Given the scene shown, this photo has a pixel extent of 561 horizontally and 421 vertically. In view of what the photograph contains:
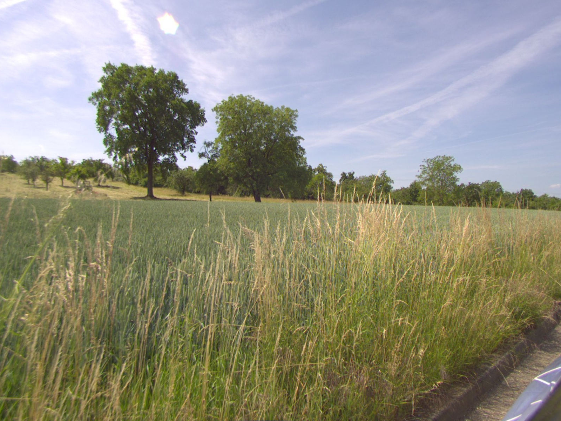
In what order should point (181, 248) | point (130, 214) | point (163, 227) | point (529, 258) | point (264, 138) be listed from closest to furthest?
point (181, 248) < point (529, 258) < point (163, 227) < point (130, 214) < point (264, 138)

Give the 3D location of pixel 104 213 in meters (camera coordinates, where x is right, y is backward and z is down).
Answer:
(-4.80, -9.30, 0.08)

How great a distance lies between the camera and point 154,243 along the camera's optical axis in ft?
16.5

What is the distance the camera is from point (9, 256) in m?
3.56

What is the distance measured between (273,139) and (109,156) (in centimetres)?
2552

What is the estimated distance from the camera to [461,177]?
249 ft

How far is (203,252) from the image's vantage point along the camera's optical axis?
4584mm

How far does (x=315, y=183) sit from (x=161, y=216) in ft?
224

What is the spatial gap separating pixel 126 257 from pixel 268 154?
1854 inches

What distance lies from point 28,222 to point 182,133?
44386 millimetres

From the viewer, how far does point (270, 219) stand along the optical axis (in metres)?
10.4

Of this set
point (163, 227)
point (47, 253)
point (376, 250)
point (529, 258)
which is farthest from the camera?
point (163, 227)

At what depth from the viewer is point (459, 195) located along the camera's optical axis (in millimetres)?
73781

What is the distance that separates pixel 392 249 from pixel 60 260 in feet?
13.2

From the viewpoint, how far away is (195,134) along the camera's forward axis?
55767mm

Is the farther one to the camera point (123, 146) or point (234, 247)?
point (123, 146)

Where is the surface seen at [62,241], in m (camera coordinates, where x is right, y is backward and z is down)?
(-2.86, -4.46, 0.40)

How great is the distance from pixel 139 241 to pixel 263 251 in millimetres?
1722

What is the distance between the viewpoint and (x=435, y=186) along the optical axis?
77.7 metres

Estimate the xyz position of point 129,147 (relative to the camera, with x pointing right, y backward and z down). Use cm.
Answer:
(-2540, -5742, -1023)

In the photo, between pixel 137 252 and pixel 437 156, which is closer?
pixel 137 252

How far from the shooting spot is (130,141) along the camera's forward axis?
4716 centimetres

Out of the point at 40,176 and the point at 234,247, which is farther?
the point at 40,176
